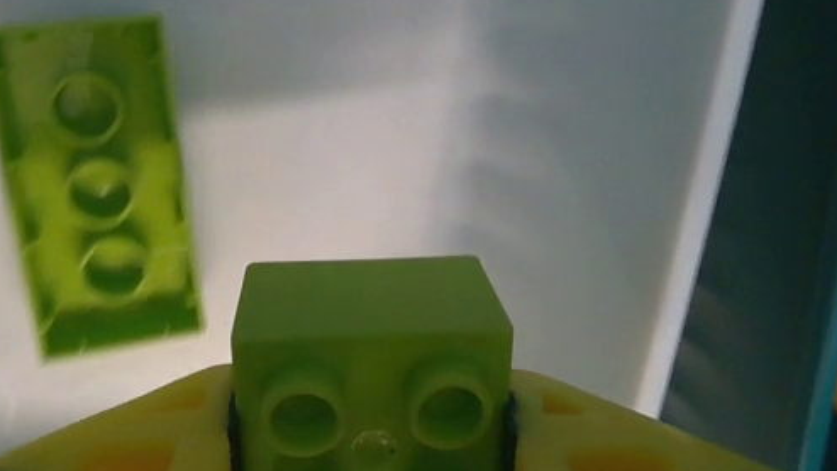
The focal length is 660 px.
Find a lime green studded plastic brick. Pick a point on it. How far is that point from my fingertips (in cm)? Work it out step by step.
Where the fingertips would meet: at (373, 407), depth ~ 9.3 cm
Lime green studded plastic brick: at (373, 365), depth ~ 7.0 cm
Forward = object depth - fingertip depth = 7.0 - 9.3 = -2.3 cm
Right of the fingertips ~ 0.0 cm
Down from the fingertips ~ -1.3 cm
Straight-line distance = sqrt(forward**2 + right**2 + down**2) = sqrt((-2.3)**2 + 0.0**2 + (-1.3)**2) = 2.6 cm
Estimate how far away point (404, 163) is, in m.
0.152
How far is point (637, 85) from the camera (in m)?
0.166
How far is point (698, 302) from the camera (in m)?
0.149
